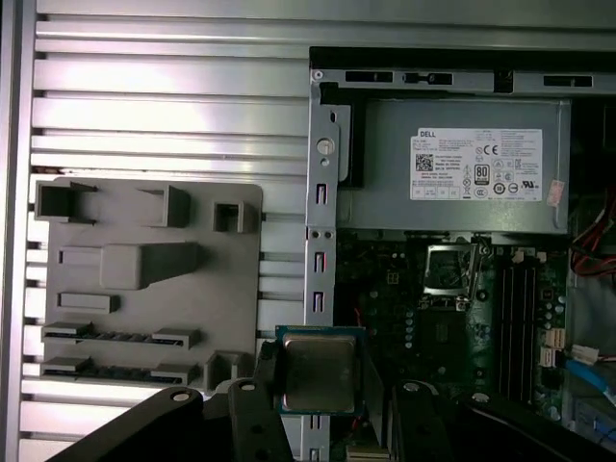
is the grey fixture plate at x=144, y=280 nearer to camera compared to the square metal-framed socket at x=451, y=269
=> yes
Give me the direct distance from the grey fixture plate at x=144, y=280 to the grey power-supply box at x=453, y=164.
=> 210 mm
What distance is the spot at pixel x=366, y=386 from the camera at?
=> 143 mm
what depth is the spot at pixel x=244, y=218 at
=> 350 mm
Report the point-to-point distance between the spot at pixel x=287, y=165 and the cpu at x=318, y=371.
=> 263 mm
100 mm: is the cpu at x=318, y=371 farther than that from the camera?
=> yes
